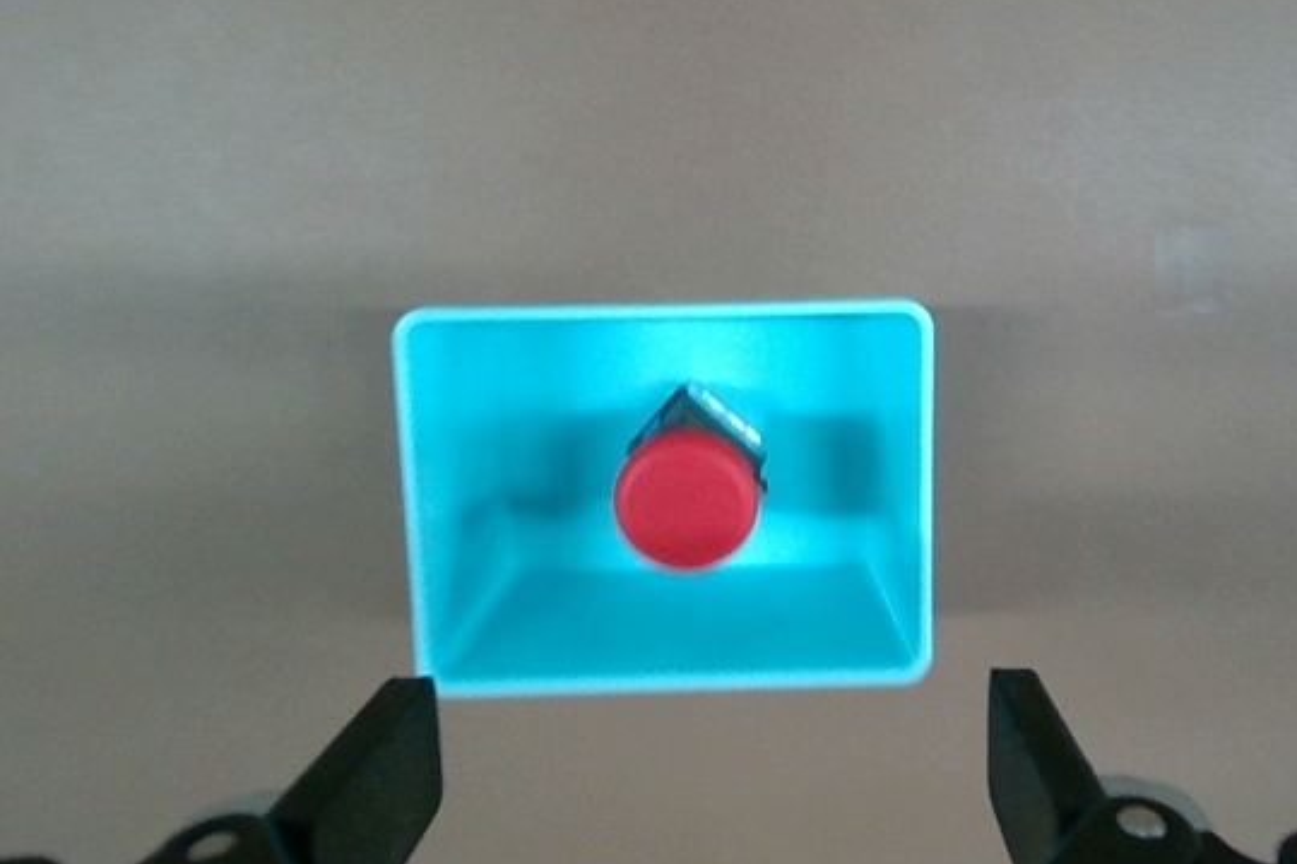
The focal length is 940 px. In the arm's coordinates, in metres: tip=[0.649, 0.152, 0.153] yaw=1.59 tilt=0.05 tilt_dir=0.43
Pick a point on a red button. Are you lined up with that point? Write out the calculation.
Red button: at (687, 489)
Where the gripper would land: (732, 536)
Gap right in the picture ≈ -0.012 m
Gap up in the picture ≈ 0.013 m
Picture right, in the arm's axes = (cos(yaw), sin(yaw)) = (cos(1.59), sin(1.59)) = (-0.019, 1.000)
Picture up, in the arm's axes = (-sin(yaw), cos(yaw)) = (-1.000, -0.019)
Move = gap right × picture right + gap up × picture up = -0.012 × (-0.019, 1.000) + 0.013 × (-1.000, -0.019) = (-0.013, -0.012) m
Goal = tip + move = (0.649, 0.152) + (-0.013, -0.012) = (0.636, 0.140) m
Length of the move = √((-0.013)² + (-0.012)²) = 0.018 m
Lined up (within 0.02 m)? 0.018 < 0.02, so yes
